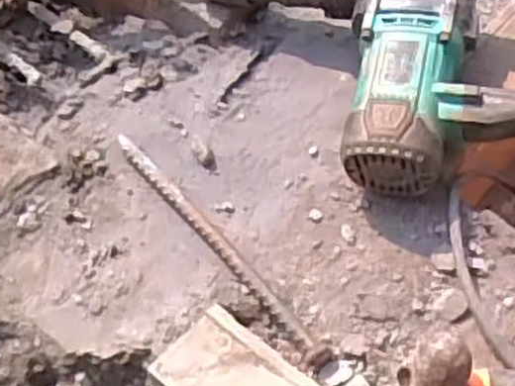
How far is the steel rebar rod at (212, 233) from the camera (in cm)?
63.3
